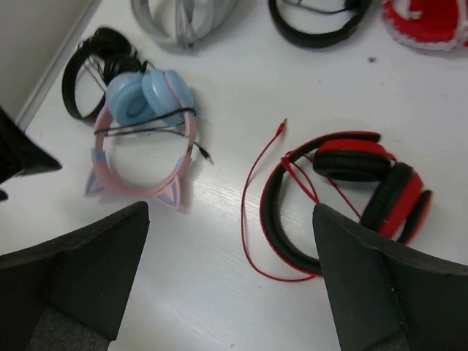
Distance from the claw tips to the pink headband at <103, 183> is estimated at 14.7 inches.
